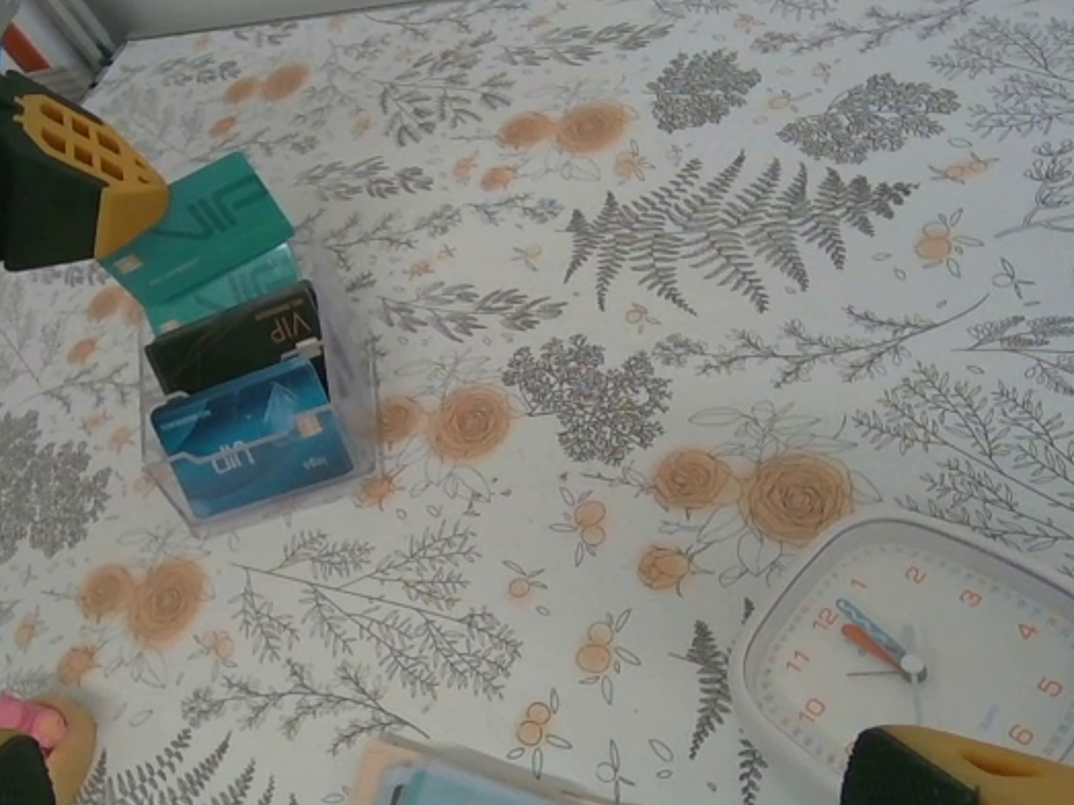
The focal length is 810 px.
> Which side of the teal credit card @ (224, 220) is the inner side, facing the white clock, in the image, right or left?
Right
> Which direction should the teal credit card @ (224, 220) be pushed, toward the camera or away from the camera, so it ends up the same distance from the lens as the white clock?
Toward the camera
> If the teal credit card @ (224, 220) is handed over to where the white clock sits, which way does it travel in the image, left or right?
Right
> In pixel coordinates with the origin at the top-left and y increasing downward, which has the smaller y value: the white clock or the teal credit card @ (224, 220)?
The teal credit card
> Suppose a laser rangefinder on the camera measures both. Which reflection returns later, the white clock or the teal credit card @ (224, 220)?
The teal credit card
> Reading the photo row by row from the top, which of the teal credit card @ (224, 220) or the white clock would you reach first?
The teal credit card
